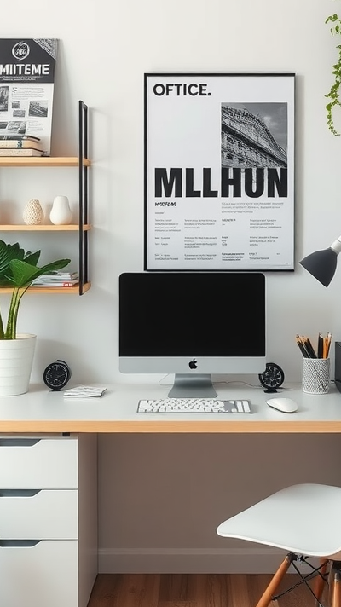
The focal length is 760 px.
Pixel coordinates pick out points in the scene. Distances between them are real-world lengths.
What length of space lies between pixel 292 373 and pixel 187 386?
1.48 ft

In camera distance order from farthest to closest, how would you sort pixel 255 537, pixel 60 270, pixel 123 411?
pixel 60 270
pixel 123 411
pixel 255 537

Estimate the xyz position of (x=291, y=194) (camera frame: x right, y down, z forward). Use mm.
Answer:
(462, -417, 2898)

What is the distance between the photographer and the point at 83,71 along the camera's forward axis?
291 cm

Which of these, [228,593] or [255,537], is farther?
[228,593]

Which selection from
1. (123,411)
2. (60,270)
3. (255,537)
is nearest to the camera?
(255,537)

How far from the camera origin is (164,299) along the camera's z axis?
2.76 metres

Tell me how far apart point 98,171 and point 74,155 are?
0.11 meters

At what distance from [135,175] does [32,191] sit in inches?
15.8

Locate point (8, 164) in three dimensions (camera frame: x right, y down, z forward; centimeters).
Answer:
(-59, -51, 279)

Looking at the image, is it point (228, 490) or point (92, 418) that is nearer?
point (92, 418)

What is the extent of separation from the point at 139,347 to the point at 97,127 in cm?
87

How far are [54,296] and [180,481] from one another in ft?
2.89

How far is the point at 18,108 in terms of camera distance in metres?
2.89

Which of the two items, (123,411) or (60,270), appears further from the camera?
(60,270)

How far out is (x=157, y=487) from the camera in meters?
3.03

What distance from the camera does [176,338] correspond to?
276 cm

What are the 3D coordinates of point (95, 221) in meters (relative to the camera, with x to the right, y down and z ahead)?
(-0.29, -0.32, 2.97)

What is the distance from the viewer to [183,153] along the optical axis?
2906 mm

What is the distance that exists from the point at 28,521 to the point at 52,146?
1390 mm

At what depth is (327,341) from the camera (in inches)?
108

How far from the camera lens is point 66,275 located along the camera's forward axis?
281 cm

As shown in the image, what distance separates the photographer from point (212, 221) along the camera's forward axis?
9.59ft
